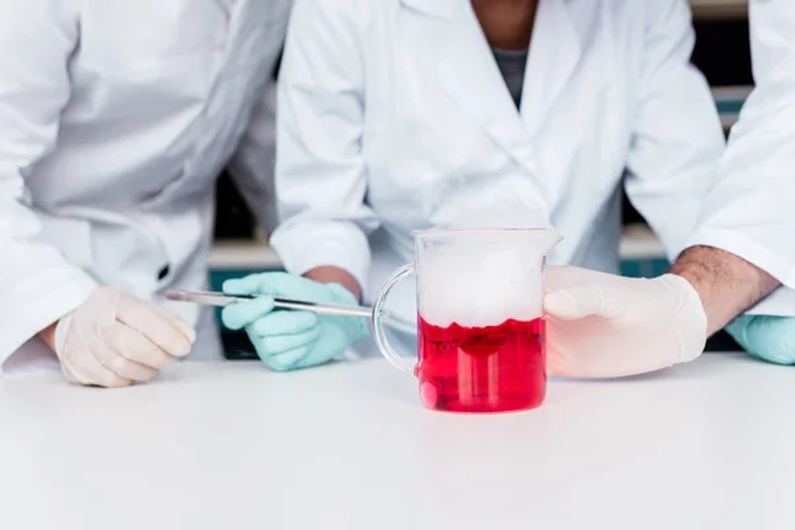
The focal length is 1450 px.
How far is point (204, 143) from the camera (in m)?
1.60
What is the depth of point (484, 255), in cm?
100.4
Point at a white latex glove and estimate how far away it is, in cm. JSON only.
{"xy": [619, 323], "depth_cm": 115.6}
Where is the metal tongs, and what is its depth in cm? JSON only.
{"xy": [277, 304], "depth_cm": 125.0}
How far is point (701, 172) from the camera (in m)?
1.49
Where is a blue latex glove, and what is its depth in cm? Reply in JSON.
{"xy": [290, 325], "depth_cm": 123.4}
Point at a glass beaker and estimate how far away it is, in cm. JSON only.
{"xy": [476, 318], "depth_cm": 100.9}
